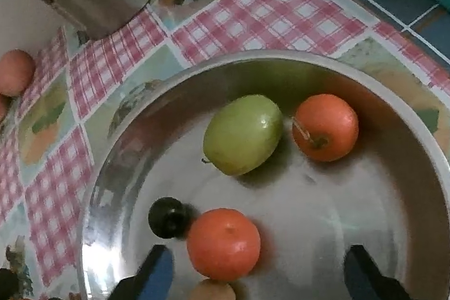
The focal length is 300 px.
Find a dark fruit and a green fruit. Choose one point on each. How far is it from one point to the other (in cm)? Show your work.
Dark fruit: pixel (170, 219), depth ≈ 18.2 cm
Green fruit: pixel (242, 134), depth ≈ 16.2 cm
Difference across the image ≈ 6.9 cm
Depth difference = 18.2 − 16.2 = 2.0 cm
Straight-line distance = √(difference across the image² + depth difference²) = √(6.9² + 2.0²) = 7.2 cm
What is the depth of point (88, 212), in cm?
18.8
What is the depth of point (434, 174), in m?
0.125
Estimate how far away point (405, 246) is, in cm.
14.4
